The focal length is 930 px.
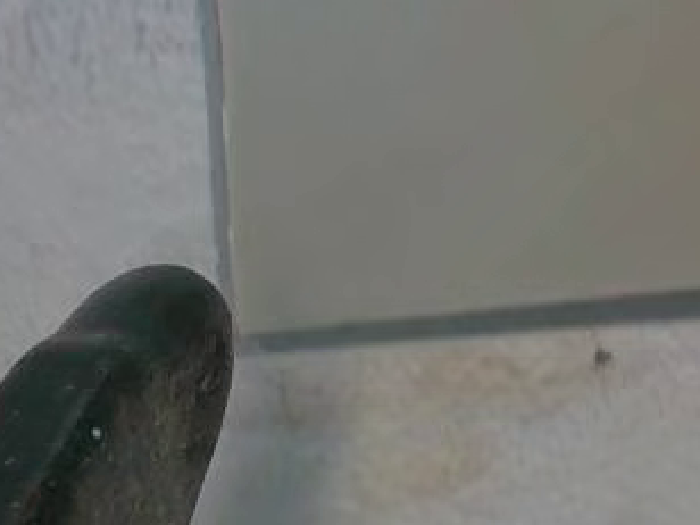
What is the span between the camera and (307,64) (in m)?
0.195

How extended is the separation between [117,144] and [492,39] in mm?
82

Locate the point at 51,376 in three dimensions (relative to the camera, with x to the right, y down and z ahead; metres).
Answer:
(-0.024, 0.009, 0.077)

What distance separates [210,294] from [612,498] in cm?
17.9

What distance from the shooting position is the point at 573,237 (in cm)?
21.6

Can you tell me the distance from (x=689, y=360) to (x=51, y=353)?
0.190 m

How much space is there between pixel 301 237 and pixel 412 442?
0.062 metres

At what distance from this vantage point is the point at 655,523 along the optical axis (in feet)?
0.822

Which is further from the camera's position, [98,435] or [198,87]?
[198,87]

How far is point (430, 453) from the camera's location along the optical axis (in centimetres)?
23.4

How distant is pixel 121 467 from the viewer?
7.5 centimetres

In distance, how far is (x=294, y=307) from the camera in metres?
0.215

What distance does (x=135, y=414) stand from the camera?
77mm

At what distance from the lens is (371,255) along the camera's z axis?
21.2 cm

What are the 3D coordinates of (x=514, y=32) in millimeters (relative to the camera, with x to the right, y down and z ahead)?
(36, -50, 196)

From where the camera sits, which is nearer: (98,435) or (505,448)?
(98,435)

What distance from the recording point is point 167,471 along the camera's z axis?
0.282 feet

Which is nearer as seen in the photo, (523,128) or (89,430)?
(89,430)

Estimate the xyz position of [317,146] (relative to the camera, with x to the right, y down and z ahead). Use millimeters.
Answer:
(-7, -25, 202)

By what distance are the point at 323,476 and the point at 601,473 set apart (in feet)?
0.243

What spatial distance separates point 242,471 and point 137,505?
154 millimetres
